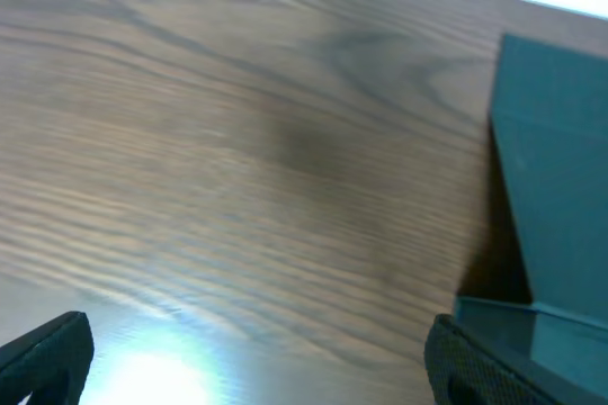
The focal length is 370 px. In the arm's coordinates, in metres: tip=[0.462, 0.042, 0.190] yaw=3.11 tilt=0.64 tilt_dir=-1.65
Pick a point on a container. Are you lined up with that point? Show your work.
Container: pixel (559, 179)
Spot straight below the gripper: (244, 289)
Error right in the picture ≈ 0.241 m
Error up in the picture ≈ 0.088 m
Picture right, in the arm's axes = (cos(yaw), sin(yaw)) = (cos(3.11), sin(3.11)) = (-1.000, 0.032)
Picture up, in the arm's axes = (-sin(yaw), cos(yaw)) = (-0.032, -1.000)
Move = error right × picture right + error up × picture up = 0.241 × (-1.000, 0.032) + 0.088 × (-0.032, -1.000) = (-0.244, -0.080) m
Target = tip + move = (0.462, 0.042) + (-0.244, -0.080) = (0.218, -0.038) m
Length of the move = √((-0.244)² + (-0.080)²) = 0.257 m
Lined up (within 0.02 m)? 0.257 ≥ 0.02, so no
